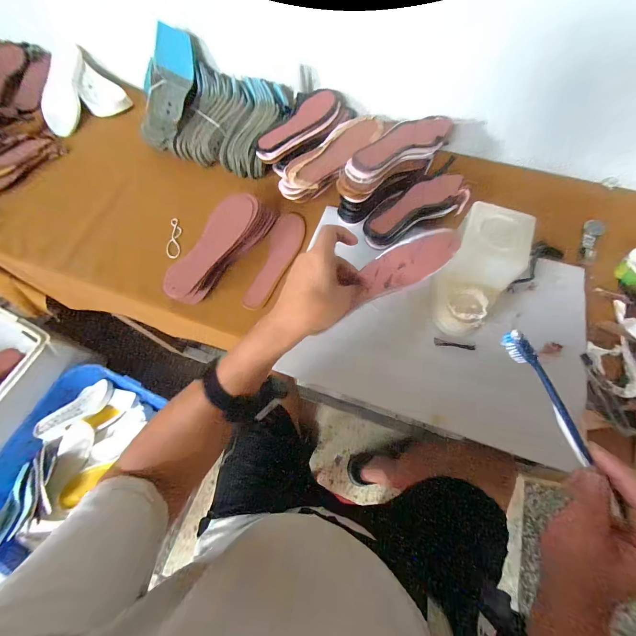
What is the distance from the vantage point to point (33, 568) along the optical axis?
20.5 centimetres

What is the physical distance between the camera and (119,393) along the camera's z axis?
1046mm

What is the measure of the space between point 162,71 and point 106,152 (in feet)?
1.019

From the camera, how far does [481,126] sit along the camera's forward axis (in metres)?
0.623

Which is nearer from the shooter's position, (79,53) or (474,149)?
(474,149)

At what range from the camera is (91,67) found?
0.736 meters

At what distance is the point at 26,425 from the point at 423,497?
1217 millimetres

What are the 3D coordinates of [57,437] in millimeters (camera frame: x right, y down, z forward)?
(-882, 404, 951)

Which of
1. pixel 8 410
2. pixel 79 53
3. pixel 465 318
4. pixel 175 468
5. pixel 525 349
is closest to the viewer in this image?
pixel 525 349

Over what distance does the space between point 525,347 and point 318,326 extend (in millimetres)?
197

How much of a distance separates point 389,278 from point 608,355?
1.416ft

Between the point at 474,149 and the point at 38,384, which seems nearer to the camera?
the point at 474,149

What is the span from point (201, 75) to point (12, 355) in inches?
49.66

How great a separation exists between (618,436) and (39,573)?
682 mm

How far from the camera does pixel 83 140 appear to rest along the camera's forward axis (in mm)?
743

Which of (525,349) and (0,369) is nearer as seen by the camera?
(525,349)

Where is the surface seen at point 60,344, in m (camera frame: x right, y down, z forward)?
(-0.878, 0.089, 0.960)

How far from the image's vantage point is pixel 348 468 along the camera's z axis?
1024 mm

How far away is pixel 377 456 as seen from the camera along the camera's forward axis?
1016 millimetres

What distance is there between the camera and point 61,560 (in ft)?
0.718

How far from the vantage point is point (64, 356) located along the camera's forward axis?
3.224 feet

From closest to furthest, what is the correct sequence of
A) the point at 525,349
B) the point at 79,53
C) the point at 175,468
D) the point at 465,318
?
the point at 525,349 → the point at 175,468 → the point at 465,318 → the point at 79,53

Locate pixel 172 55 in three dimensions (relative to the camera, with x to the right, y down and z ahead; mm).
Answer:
(-317, -571, 613)
